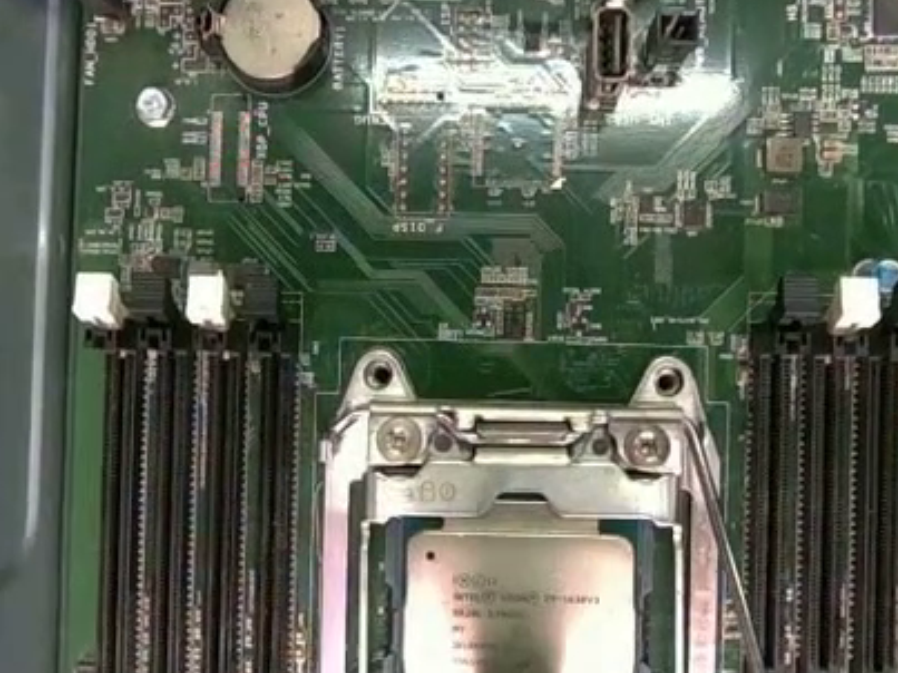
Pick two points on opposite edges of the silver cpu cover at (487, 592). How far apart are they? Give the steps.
Actual size ≈ 7.6 cm
Endpoints: (322, 590), (719, 596)
Apparent size = √((719 - 322)² + (596 - 590)²) = 397 px
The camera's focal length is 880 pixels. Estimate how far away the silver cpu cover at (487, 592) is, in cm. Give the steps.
Distance from the camera = focal length × actual size / apparent size = 880 × 7.6 / 397 = 16.8 cm
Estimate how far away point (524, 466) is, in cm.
16.5
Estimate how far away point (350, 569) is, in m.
0.170
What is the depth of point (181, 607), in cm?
17.1
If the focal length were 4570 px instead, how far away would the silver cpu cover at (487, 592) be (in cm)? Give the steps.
Distance from the camera = focal length × actual size / apparent size = 4570 × 7.6 / 397 = 87.5 cm
